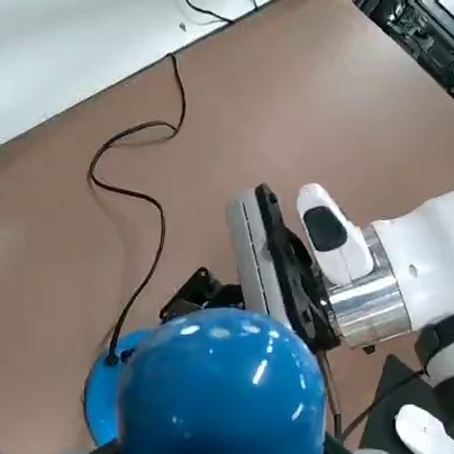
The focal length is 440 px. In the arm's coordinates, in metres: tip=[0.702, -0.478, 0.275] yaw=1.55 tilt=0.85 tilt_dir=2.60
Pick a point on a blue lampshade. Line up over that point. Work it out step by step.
Blue lampshade: at (221, 421)
Spot straight below the gripper: (235, 417)
Offset right in the image ≈ -0.025 m
Offset up in the image ≈ -0.015 m
Image right, in the arm's axes = (cos(yaw), sin(yaw)) = (cos(1.55), sin(1.55)) = (0.021, 1.000)
Image up, in the arm's axes = (-sin(yaw), cos(yaw)) = (-1.000, 0.021)
Move = offset right × image right + offset up × image up = -0.025 × (0.021, 1.000) + (-0.015) × (-1.000, 0.021) = (0.014, -0.025) m
Target = tip + move = (0.702, -0.478) + (0.014, -0.025) = (0.716, -0.503) m
Length of the move = √(0.014² + (-0.025)²) = 0.029 m
Lined up before the move (within 0.02 m)? 0.029 ≥ 0.02, so no
